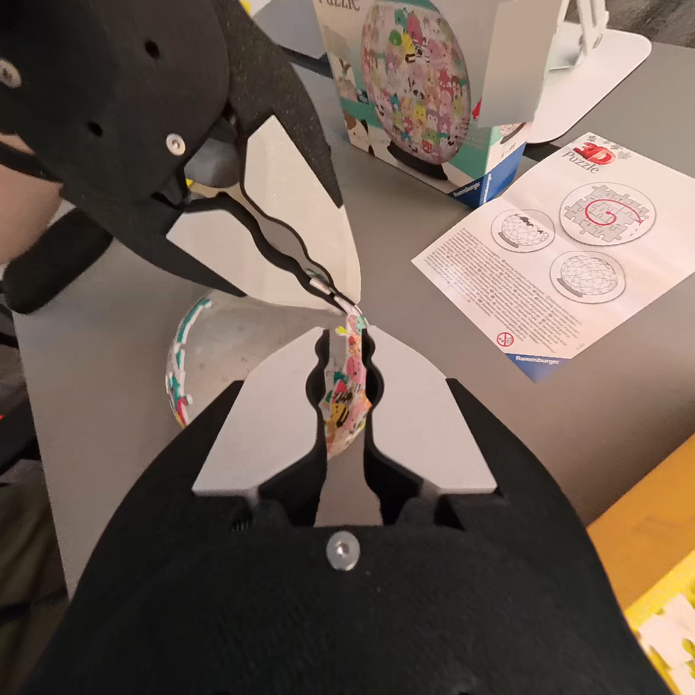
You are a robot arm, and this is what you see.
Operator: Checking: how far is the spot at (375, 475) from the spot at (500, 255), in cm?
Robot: 24.7 centimeters.
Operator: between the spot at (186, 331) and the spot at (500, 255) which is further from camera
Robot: The spot at (500, 255).
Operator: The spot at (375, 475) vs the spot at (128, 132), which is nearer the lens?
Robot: The spot at (375, 475).
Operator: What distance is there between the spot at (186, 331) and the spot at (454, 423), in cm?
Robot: 13.9 centimeters.
